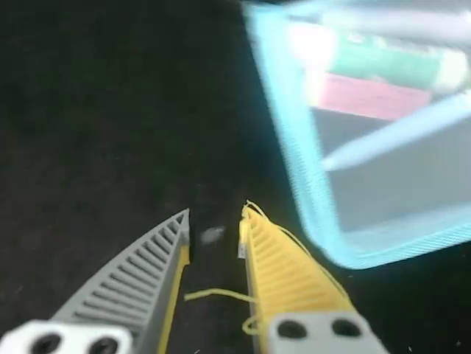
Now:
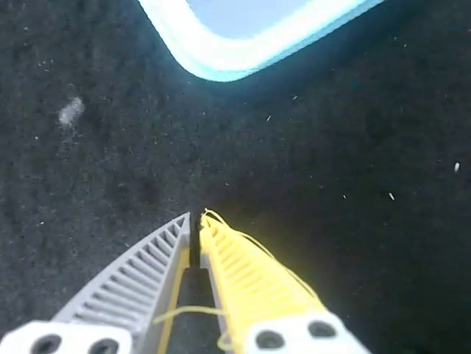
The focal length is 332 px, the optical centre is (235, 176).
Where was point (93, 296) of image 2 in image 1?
on the gripper
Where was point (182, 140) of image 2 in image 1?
hidden
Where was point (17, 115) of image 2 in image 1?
hidden
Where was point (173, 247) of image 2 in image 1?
on the gripper
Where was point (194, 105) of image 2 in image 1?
hidden
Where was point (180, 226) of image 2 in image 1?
on the gripper
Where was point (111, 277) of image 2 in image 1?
on the gripper
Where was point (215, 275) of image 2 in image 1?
on the gripper
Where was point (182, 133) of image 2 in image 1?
hidden
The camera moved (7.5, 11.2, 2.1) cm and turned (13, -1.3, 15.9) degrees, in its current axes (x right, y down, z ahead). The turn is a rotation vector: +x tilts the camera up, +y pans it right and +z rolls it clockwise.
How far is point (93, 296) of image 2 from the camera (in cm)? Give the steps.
In image 1: it moves with the camera, so can't triangulate
Depth ≈ 8.5 cm
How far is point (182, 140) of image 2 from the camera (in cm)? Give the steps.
In image 1: hidden, so can't triangulate
Depth ≈ 13.9 cm
